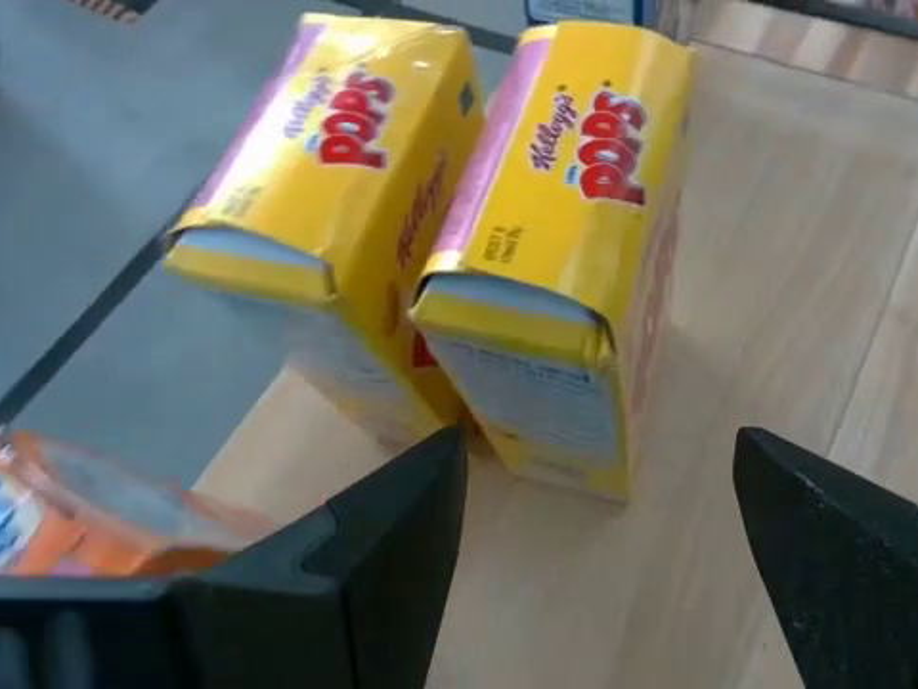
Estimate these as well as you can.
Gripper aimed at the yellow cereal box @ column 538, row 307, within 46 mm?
Yes.

